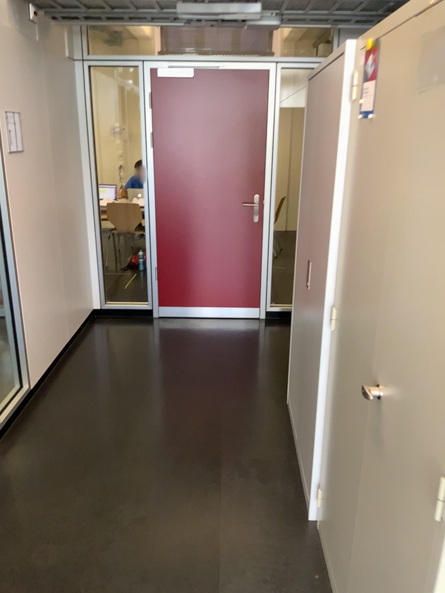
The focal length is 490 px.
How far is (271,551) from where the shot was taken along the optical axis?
1.96 metres

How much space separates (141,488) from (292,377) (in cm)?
93

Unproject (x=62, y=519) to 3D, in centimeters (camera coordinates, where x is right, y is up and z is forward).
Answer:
(-68, -98, 211)

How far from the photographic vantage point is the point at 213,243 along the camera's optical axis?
4.32m

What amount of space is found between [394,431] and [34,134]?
106 inches

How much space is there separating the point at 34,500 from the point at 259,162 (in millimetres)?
2995

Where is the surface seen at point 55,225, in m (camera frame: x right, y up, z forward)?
(-1.15, 0.45, 3.43)

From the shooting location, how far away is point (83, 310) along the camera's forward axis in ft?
13.8

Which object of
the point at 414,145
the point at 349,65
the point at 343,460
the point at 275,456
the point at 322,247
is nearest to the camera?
the point at 414,145

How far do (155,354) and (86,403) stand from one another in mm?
792

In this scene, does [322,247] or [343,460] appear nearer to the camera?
[343,460]

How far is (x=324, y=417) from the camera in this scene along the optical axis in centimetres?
197

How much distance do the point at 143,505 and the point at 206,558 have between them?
400 mm

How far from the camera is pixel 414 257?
106 cm

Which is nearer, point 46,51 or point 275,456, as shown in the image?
point 275,456

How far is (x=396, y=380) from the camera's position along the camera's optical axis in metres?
1.18

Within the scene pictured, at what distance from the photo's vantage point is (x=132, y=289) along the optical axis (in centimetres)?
472

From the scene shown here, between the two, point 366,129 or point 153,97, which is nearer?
point 366,129

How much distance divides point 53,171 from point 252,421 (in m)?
2.12

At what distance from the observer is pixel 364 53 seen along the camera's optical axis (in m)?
1.44

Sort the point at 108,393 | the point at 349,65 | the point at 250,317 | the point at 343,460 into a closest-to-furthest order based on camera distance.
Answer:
the point at 349,65 < the point at 343,460 < the point at 108,393 < the point at 250,317

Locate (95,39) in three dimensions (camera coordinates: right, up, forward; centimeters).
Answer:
(-98, 195, 382)

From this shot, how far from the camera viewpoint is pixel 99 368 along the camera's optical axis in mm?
3463
